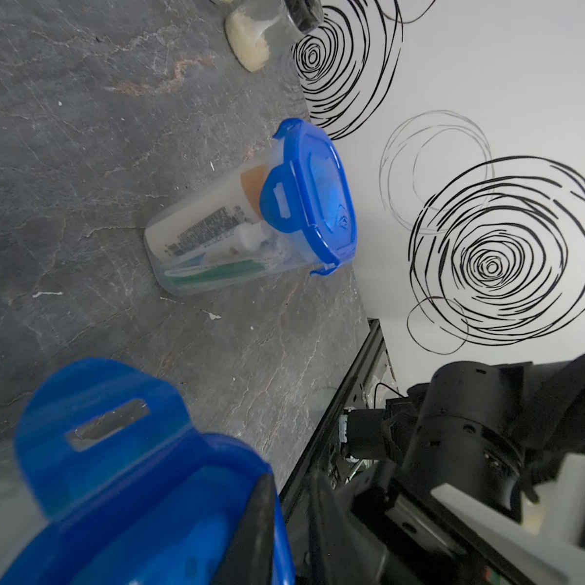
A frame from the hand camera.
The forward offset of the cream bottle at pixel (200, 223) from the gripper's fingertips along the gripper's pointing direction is 6.2 inches.
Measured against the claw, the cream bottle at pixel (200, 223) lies left.
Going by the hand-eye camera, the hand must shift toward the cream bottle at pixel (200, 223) up.
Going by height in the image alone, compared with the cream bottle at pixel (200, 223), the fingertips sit lower.
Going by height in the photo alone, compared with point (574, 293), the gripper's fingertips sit lower.
